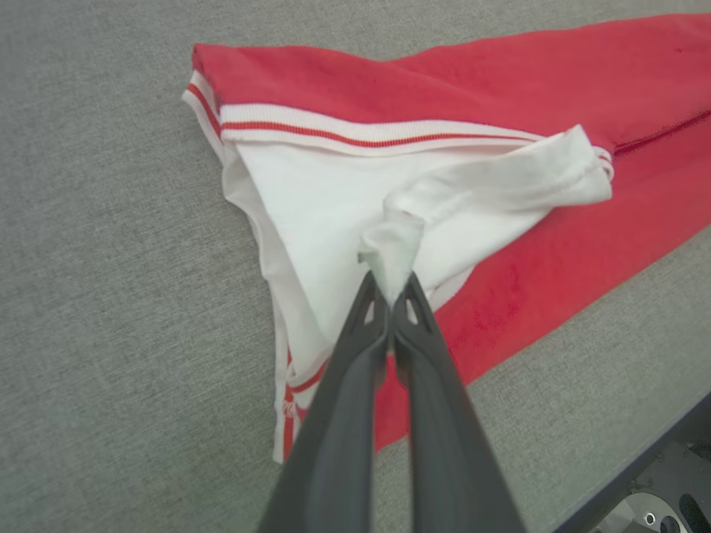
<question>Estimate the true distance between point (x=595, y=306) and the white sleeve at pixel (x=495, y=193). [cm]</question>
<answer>approximately 9.2 cm</answer>
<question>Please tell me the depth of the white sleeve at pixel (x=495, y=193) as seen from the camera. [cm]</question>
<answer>approximately 13.8 cm</answer>
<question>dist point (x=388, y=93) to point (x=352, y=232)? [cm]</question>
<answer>approximately 7.0 cm</answer>
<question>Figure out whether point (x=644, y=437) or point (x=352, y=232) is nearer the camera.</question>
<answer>point (x=352, y=232)</answer>
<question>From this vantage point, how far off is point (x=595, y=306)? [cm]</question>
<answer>approximately 17.7 cm</answer>
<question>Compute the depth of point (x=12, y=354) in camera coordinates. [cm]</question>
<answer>approximately 14.0 cm</answer>
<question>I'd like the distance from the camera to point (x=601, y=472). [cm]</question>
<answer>approximately 16.8 cm</answer>
